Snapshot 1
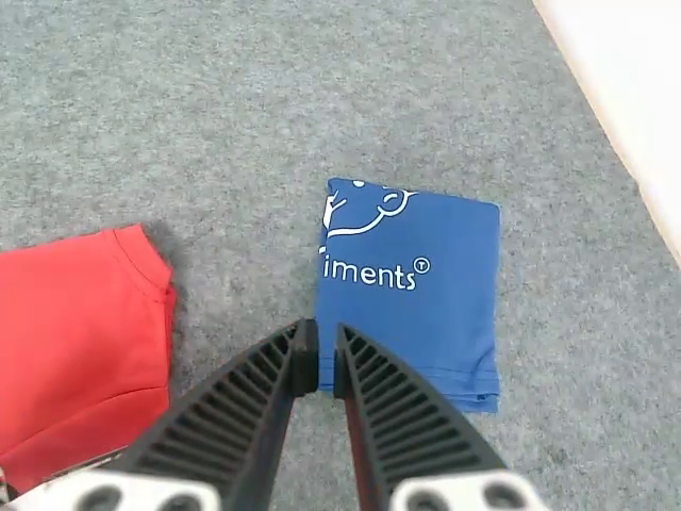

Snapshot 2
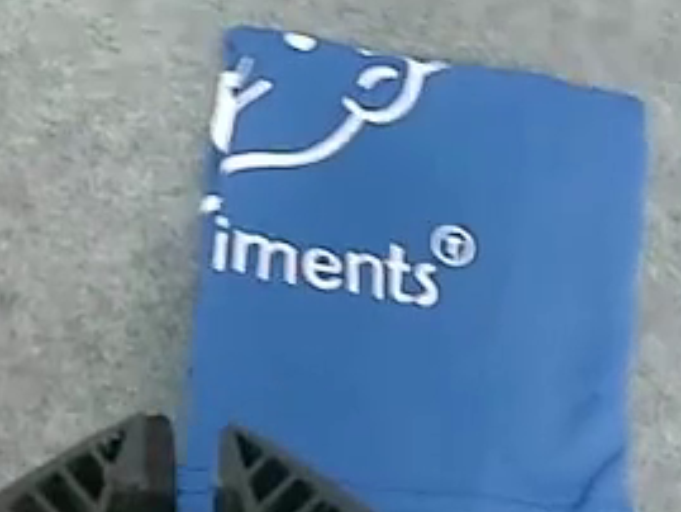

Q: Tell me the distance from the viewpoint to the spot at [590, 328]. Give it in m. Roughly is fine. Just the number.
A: 0.37
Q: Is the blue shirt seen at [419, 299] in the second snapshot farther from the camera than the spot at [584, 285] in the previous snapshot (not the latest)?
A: No
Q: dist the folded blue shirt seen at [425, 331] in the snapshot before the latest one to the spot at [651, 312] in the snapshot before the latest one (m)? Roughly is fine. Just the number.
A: 0.22
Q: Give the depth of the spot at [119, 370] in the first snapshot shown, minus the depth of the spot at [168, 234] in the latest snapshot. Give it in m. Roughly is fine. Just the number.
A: -0.06
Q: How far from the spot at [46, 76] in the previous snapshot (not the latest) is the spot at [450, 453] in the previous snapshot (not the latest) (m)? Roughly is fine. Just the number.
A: 0.44
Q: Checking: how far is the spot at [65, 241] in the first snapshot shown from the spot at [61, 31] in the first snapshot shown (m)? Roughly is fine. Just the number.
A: 0.20
